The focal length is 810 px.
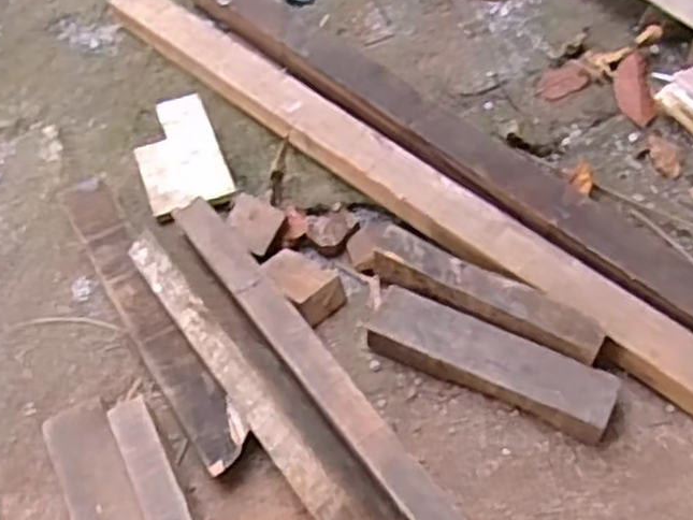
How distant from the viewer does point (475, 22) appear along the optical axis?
3.750 ft

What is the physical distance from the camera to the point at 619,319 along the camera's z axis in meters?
0.825

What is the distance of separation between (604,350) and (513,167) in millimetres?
235

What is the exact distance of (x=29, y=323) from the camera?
88.5cm

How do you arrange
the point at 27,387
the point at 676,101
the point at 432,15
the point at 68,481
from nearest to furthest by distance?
the point at 68,481 → the point at 27,387 → the point at 676,101 → the point at 432,15

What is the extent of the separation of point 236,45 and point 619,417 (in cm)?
66.1

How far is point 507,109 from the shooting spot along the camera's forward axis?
3.495 ft

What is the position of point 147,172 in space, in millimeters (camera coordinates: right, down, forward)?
(-241, -106, 988)

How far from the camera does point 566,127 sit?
3.455ft

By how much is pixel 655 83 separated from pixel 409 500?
664 mm

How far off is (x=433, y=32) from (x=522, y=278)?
0.450 metres

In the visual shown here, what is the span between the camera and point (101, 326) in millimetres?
886

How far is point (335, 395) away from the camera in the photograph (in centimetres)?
76.2

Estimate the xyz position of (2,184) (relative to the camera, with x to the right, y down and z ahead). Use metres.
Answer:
(-0.419, -0.092, 0.993)

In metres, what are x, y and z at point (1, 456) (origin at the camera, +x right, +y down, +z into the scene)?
(-0.341, 0.194, 0.805)

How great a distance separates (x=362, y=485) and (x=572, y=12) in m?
0.744

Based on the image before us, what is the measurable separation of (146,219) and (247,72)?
0.801ft

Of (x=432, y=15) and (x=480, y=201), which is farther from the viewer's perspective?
(x=432, y=15)

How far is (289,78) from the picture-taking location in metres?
1.028

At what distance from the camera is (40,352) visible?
0.864 m

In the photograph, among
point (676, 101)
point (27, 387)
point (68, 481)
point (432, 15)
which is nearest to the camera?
point (68, 481)

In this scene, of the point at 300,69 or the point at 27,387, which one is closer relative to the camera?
the point at 27,387

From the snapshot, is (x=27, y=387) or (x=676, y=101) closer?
(x=27, y=387)
